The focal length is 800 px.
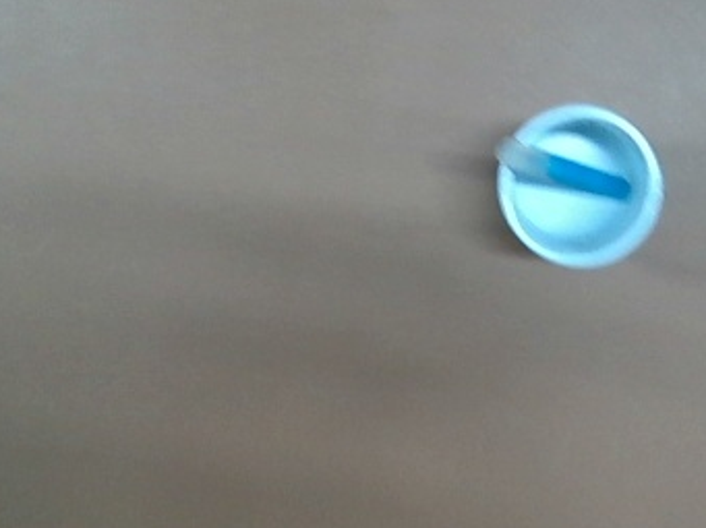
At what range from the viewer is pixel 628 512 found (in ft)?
1.851

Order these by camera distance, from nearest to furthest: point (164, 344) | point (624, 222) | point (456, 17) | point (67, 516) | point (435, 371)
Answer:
point (624, 222) < point (456, 17) < point (435, 371) < point (164, 344) < point (67, 516)

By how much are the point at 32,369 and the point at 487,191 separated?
0.390 m

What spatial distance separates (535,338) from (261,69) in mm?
274

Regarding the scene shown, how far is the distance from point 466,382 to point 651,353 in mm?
132

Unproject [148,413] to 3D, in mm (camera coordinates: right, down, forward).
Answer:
(-160, 118, 643)

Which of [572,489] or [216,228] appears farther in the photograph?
[216,228]

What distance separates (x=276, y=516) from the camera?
63.0 centimetres

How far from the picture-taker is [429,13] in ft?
1.805

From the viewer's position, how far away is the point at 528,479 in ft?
1.898

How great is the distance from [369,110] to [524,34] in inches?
4.67

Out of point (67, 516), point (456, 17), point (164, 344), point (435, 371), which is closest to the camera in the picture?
point (456, 17)

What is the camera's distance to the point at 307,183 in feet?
1.926

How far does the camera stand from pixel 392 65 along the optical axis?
0.561 m

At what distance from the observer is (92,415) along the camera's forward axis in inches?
25.80

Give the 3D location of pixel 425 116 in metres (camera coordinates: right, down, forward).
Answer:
(0.051, -0.102, 0.561)

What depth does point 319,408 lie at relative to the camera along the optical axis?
0.609 m

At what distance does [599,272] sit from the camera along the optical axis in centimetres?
54.7

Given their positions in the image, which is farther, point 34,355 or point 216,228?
point 34,355

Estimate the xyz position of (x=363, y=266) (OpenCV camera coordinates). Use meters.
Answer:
(0.008, 0.002, 0.586)

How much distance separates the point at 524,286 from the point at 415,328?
85mm

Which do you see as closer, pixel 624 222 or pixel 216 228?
pixel 624 222

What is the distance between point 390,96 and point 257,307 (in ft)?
0.604
